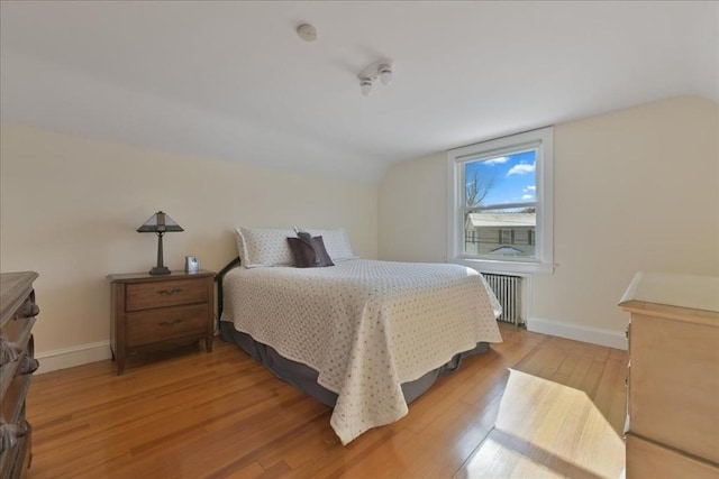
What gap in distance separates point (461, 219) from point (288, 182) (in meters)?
2.15

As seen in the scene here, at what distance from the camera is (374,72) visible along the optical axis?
1.86 metres

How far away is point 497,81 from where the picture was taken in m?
2.03

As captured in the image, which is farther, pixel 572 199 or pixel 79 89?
pixel 572 199

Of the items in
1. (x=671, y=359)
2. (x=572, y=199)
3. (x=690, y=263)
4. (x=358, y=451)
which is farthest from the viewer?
(x=572, y=199)

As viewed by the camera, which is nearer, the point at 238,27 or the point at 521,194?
the point at 238,27

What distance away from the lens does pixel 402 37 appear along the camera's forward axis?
1586 mm

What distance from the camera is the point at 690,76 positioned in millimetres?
1963

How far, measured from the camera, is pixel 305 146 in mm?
3252

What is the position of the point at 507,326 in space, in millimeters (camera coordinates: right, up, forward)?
(1581, -938, 3148)

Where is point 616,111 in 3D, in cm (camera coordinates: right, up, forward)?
(222, 111, 255)

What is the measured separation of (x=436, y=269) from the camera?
7.77 feet

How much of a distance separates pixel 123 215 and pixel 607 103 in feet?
13.5

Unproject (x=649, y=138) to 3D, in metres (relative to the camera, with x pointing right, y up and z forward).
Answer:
(2.37, 0.83, 2.40)

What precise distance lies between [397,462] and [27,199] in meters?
2.93

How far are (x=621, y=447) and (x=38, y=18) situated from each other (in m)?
3.40

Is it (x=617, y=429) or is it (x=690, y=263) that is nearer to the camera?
(x=617, y=429)

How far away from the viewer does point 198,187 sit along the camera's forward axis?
2855 mm

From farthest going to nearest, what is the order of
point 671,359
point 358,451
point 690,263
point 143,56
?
point 690,263 → point 143,56 → point 358,451 → point 671,359

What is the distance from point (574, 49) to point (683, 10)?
42 cm

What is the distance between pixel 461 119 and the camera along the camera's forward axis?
2.69 m

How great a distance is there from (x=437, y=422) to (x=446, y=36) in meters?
2.07

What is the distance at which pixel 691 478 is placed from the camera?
2.44ft
